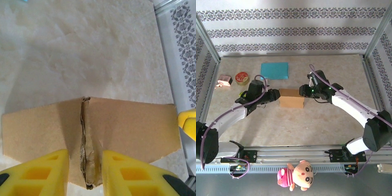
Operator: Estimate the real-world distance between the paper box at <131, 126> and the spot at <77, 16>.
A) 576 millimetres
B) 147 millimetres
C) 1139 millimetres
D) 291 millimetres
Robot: D)
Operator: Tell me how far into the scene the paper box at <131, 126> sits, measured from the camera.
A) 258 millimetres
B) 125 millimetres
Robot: B)
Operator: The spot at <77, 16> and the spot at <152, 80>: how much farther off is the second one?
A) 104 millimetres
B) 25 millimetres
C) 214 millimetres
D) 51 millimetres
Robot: C)
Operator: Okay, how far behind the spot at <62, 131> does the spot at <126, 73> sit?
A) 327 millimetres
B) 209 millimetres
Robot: A)
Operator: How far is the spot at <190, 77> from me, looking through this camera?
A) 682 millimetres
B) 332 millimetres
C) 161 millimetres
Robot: A)
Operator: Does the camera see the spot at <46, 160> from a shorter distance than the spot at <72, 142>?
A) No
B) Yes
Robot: B)
